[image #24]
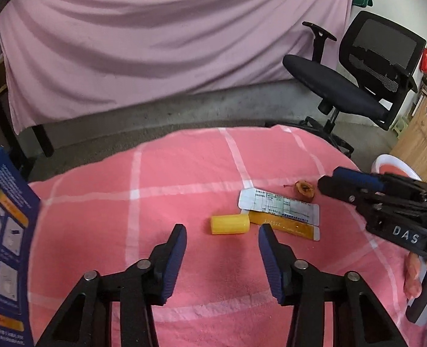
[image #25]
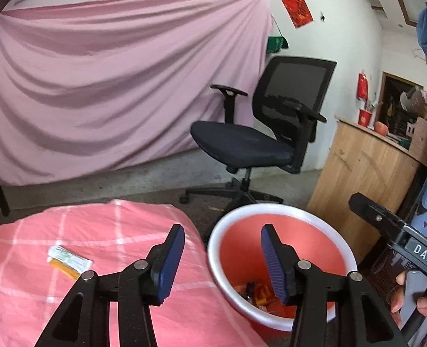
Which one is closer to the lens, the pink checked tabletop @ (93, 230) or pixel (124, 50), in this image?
Pretty sure it's the pink checked tabletop @ (93, 230).
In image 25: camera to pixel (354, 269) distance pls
Approximately 222 millimeters.
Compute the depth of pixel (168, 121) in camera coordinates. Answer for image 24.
About 1030 millimeters.
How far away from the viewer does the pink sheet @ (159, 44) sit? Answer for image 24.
I'd say 627 millimeters.
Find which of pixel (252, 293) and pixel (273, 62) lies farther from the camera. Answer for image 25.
Pixel (273, 62) sits farther back.
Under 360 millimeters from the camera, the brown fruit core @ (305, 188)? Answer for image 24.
yes
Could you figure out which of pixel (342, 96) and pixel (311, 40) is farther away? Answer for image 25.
Pixel (342, 96) is deeper.
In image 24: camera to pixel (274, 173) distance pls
Maybe 189 millimeters.
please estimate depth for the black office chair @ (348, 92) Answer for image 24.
The depth is 467 millimeters.
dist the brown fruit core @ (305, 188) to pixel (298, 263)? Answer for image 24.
Somewhere around 119 millimeters.
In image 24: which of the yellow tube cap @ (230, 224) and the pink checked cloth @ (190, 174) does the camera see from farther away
The pink checked cloth lies farther out.
